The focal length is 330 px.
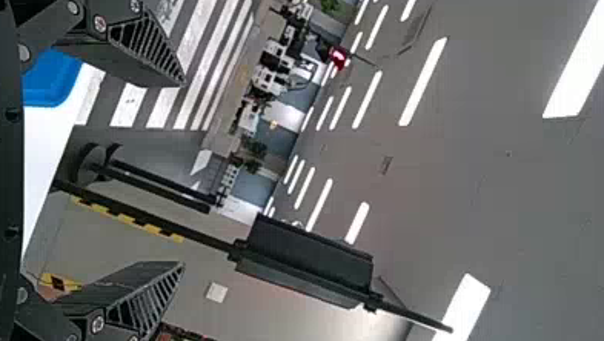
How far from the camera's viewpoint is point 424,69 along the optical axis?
4.432m

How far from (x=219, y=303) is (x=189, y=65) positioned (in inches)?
93.68

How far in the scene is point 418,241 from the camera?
303.6 cm

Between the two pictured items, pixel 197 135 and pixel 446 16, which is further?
pixel 197 135

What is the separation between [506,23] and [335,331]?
10.405 feet

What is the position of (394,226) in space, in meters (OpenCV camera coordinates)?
(0.991, 0.604, 3.563)

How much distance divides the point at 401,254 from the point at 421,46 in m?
3.270

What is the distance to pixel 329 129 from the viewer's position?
26.291 ft

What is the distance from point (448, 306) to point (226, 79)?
4857mm

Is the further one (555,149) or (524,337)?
(555,149)

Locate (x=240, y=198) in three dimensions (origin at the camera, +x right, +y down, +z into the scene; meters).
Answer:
(-1.829, 0.851, 9.928)

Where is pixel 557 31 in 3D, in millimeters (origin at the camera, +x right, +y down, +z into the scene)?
(1912, -1045, 2469)

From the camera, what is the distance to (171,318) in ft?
7.530

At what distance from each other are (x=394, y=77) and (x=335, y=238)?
111.78 inches

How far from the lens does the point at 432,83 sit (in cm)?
409.7

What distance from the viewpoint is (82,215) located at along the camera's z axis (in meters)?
2.156

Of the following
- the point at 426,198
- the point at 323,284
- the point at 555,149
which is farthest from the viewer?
the point at 426,198

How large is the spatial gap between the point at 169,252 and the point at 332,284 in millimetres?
1198

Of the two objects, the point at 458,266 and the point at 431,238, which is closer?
the point at 458,266

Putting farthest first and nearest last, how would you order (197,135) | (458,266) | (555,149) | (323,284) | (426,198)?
1. (197,135)
2. (426,198)
3. (458,266)
4. (555,149)
5. (323,284)

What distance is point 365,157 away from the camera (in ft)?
17.274

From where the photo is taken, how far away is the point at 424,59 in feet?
15.319

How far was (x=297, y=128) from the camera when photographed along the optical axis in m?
9.996
